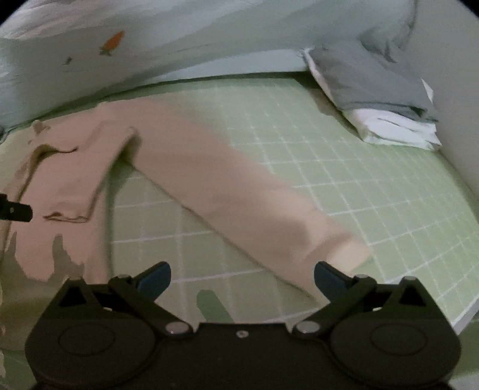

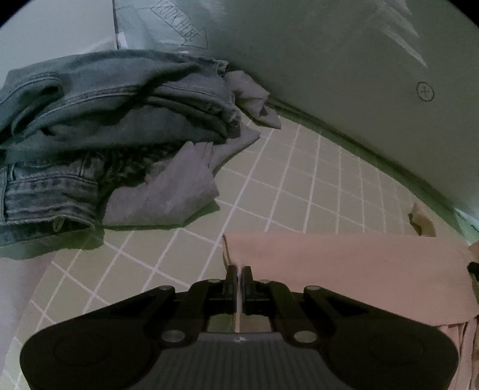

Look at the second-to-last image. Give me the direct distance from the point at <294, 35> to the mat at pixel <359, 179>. My estimate is 0.393 m.
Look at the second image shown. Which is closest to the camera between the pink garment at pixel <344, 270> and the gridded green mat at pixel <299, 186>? That would be the pink garment.
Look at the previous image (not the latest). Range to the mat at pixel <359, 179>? Approximately 0.273 m.
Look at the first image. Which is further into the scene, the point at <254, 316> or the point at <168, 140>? The point at <168, 140>.
